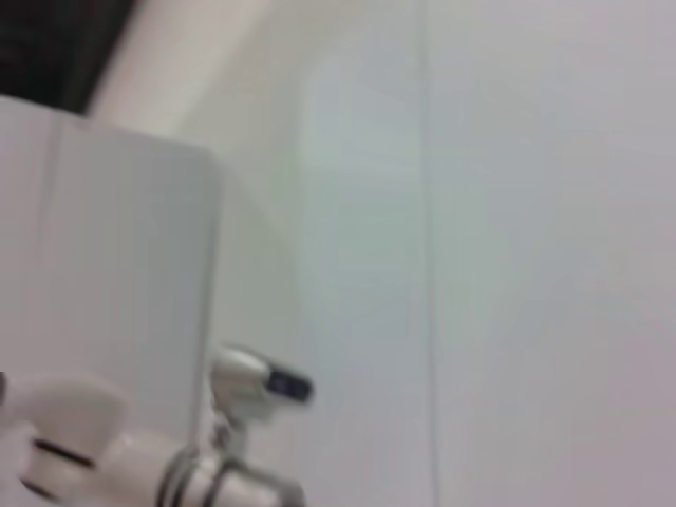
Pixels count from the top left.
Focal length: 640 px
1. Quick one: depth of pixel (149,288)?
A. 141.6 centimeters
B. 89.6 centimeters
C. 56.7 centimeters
A. 141.6 centimeters
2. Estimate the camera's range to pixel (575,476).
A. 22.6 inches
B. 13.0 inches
A. 22.6 inches
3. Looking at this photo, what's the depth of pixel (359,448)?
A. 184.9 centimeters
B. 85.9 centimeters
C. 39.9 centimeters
B. 85.9 centimeters
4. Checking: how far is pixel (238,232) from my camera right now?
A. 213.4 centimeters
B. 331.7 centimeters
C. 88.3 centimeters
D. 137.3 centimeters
D. 137.3 centimeters
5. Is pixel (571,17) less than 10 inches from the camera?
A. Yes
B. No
B. No
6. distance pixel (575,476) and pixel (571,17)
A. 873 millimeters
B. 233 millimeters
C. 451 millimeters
C. 451 millimeters
